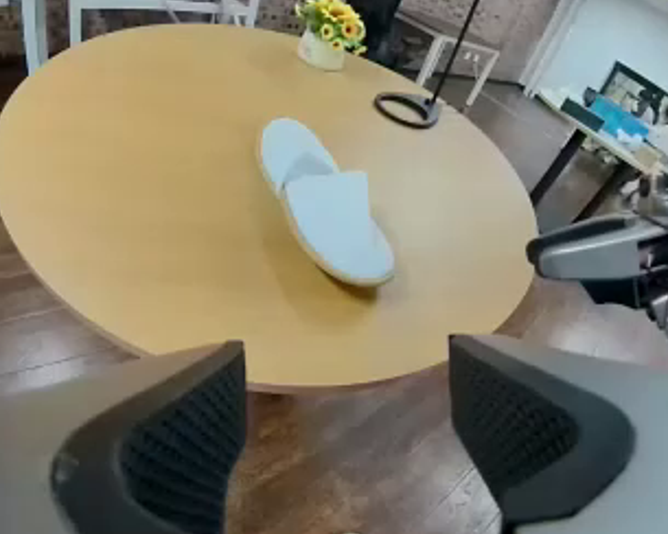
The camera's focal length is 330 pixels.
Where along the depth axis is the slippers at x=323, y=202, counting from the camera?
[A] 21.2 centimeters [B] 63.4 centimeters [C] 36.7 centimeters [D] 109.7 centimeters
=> [C]
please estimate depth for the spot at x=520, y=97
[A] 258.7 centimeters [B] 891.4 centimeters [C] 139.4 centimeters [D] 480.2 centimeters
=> [D]
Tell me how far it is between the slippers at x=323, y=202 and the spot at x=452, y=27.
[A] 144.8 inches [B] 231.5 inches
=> [A]
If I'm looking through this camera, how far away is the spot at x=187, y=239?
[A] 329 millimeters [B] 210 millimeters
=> [A]
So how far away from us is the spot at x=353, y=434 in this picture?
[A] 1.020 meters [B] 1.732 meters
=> [A]
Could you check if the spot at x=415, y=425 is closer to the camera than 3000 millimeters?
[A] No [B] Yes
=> [B]
